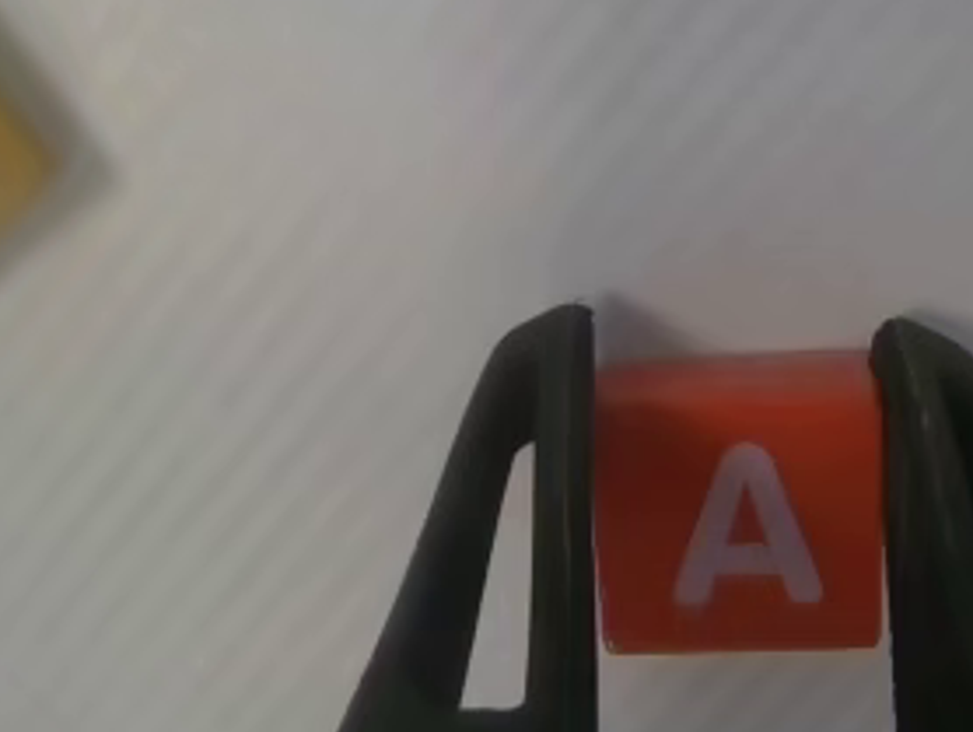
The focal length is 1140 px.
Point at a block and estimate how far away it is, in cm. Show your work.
Pixel: (740, 506)
Edges: (735, 354), (741, 648)
Span in the image = sqrt((741 - 735)^2 + (648 - 354)^2) = 294 px
Actual span ≈ 3.2 cm
Distance from the camera = focal length * actual span / span in the image = 1140 * 3.2 / 294 = 12.4 cm
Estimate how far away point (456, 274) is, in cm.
12.8
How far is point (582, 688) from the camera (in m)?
0.08
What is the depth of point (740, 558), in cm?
12.0
